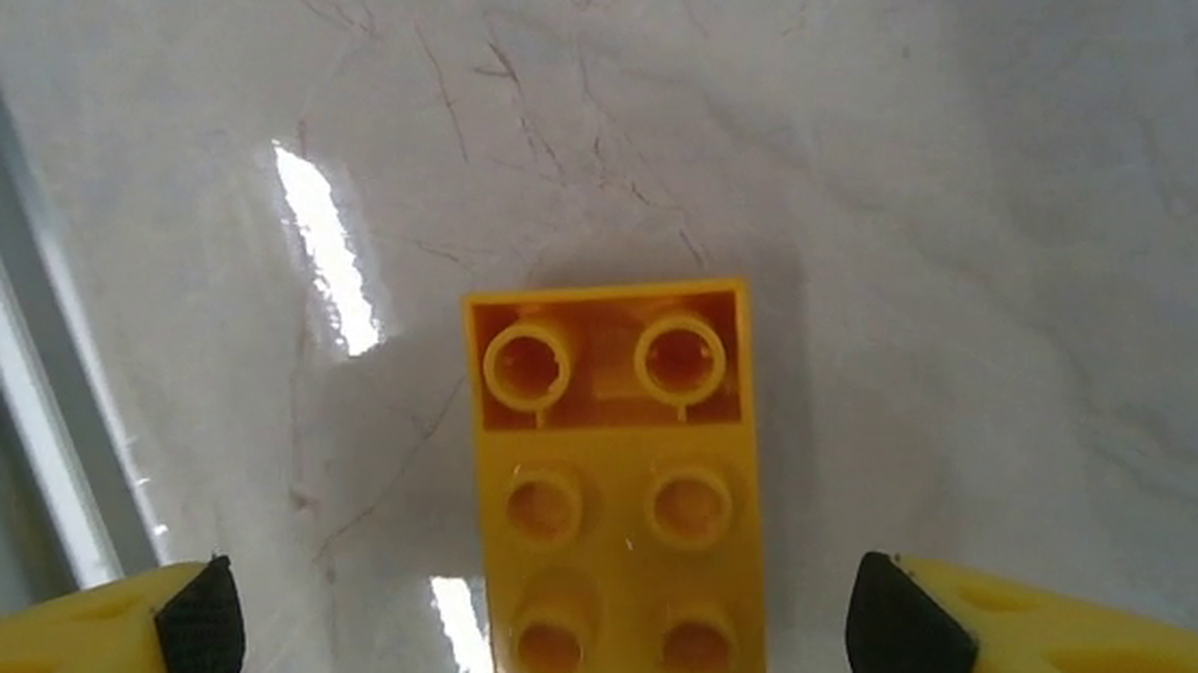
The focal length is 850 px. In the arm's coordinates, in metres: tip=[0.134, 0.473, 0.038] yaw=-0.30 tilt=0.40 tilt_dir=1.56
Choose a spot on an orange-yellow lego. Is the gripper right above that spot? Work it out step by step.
Orange-yellow lego: at (616, 520)
Spot straight below the gripper: (546, 594)
Gap right in the picture ≈ 0.008 m
Gap up in the picture ≈ 0.009 m
Picture right, in the arm's axes = (cos(yaw), sin(yaw)) = (cos(-0.30), sin(-0.30)) = (0.955, -0.296)
Picture up, in the arm's axes = (-sin(yaw), cos(yaw)) = (0.296, 0.955)
Move = gap right · picture right + gap up · picture up = 0.008 · (0.955, -0.296) + 0.009 · (0.296, 0.955) = (0.010, 0.006) m
Goal = tip + move = (0.134, 0.473) + (0.010, 0.006) = (0.144, 0.479) m
Distance to move = √(0.010² + 0.006²) = 0.012 m
Lined up (within 0.02 m)? 0.012 < 0.02, so yes
